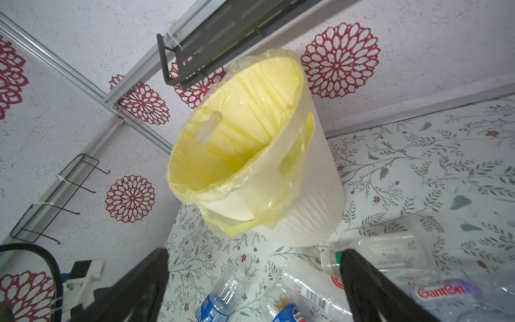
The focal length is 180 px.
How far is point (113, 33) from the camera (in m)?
0.472
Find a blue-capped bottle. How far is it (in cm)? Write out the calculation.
Location: (215, 310)
Edges: (212, 289), (236, 307)
Size in the image = sqrt((236 - 212)^2 + (307 - 289)^2) = 30 px
Real size ≈ 6.8 cm
Distance from the camera = focal length * real size / size in the image = 180 * 6.8 / 30 = 40.8 cm
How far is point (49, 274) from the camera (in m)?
0.506
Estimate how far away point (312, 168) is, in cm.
25.4
